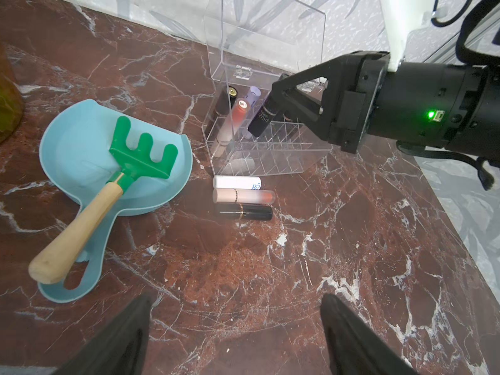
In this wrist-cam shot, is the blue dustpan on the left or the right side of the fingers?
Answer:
left
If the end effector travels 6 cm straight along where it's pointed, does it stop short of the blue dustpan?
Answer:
Yep.
